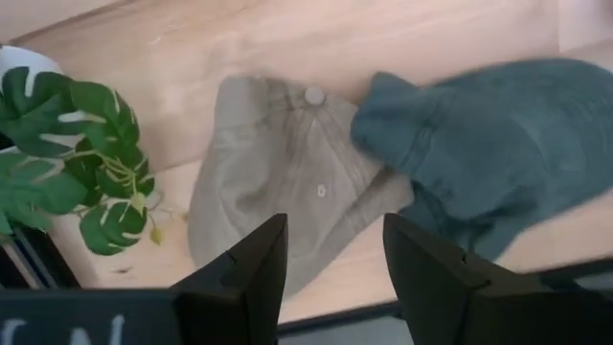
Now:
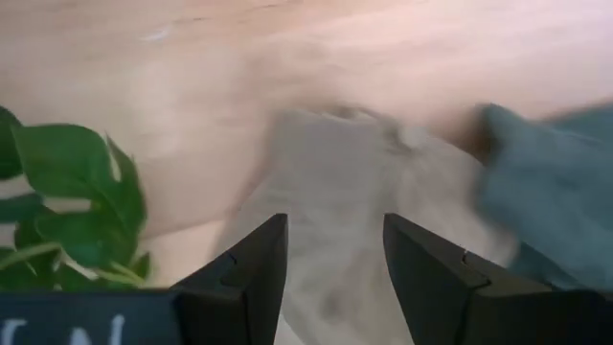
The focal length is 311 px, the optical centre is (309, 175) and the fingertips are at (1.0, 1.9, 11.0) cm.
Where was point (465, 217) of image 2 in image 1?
[349, 149]
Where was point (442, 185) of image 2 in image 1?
[335, 129]
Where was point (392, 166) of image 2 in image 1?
[304, 117]
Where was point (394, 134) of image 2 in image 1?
[303, 95]
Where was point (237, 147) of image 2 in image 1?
[205, 110]
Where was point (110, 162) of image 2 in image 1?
[115, 103]
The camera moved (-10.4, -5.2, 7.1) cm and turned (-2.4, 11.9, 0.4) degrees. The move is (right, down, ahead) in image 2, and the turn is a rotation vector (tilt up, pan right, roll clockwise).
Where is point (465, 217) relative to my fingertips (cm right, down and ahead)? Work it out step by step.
Same point in image 1: (349, 149)
Lens distortion: small
Without the rotation = (349, 149) rotated by (2.4, -11.9, -0.4) degrees = (284, 136)
Shift in x = 284 - 465 = -181 px
Pixels from centre = 284 - 309 = -25 px
Depth = (focal length · move right - pixels from centre · move ahead) / shift = (311 · (-10.4) - (-25) · 7.1) / (-181) = (-3234.4 - (-177.5)) / (-181) = -3056.9 / (-181) = 16.9 cm
Right of the camera = (x - centre x) · depth / focal length = (465 - 309) · 16.9 / 311 = 8.5 cm
Down from the camera = (y - centre y) · depth / focal length = (217 - 175) · 16.9 / 311 = 2.3 cm
From the fingertips = (right, down, depth) - fingertips = (8.5, 2.3, 16.9) - (1.0, 1.9, 11.0) = (7.5, 0.4, 5.9) cm
Between the fingers? no
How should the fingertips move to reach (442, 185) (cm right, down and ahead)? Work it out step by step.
Same point in image 1: (335, 129)
Lens distortion: small
Without the rotation = (335, 129) rotated by (2.4, -11.9, -0.4) degrees = (270, 115)
Shift in x = 270 - 442 = -172 px
Pixels from centre = 270 - 309 = -39 px
Depth = (focal length · move right - pixels from centre · move ahead) / shift = (311 · (-10.4) - (-39) · 7.1) / (-172) = (-3234.4 - (-276.9)) / (-172) = -2957.5 / (-172) = 17.2 cm
Right of the camera = (x - centre x) · depth / focal length = (442 - 309) · 17.2 / 311 = 7.4 cm
Down from the camera = (y - centre y) · depth / focal length = (185 - 175) · 17.2 / 311 = 0.6 cm
From the fingertips = (right, down, depth) - fingertips = (7.4, 0.6, 17.2) - (1.0, 1.9, 11.0) = (6.4, -1.3, 6.2) cm
Between the fingers? no
